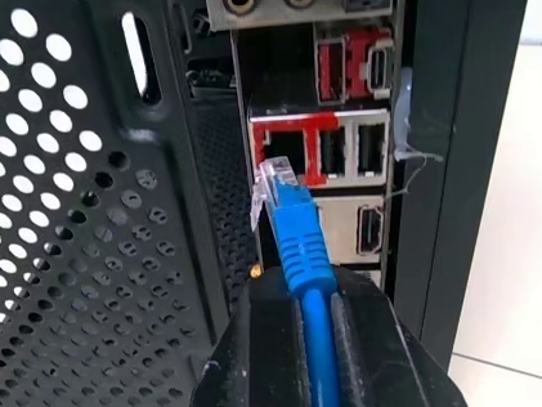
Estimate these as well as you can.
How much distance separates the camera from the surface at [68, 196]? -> 12.6 centimeters
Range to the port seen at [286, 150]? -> 11.9 centimeters
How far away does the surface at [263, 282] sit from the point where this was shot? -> 8.1 centimeters
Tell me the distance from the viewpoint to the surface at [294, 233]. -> 9.1 centimeters
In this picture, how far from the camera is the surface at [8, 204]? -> 12.8 centimeters
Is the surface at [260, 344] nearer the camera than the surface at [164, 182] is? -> yes
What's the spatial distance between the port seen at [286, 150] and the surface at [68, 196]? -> 5.6 centimeters
